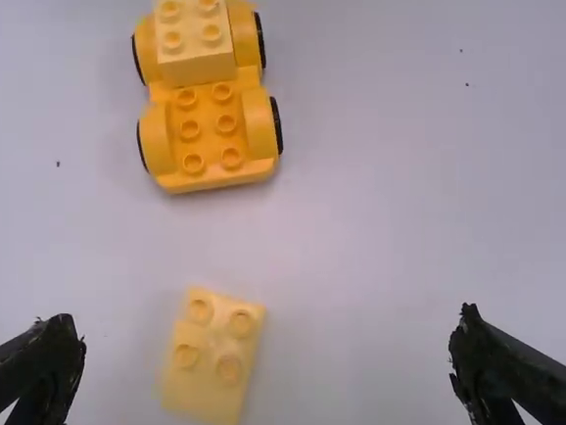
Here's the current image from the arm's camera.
What's the remaining forward stroke to the car?
(A) 0.04 m
(B) 0.08 m
-> (B)
In the left-right direction, how far is the loose yellow block from the fingers? (in m) A rough figure will do.
-> 0.02 m to the left.
how far do I still have to push forward to be even with the loose yellow block
(in m) A rough figure will do.
-> 0.03 m.
how do i move the hand so it points straight at the car, left/right and up/down
(A) 0.00 m to the left and 0.03 m down
(B) 0.00 m to the left and 0.03 m up
-> (B)
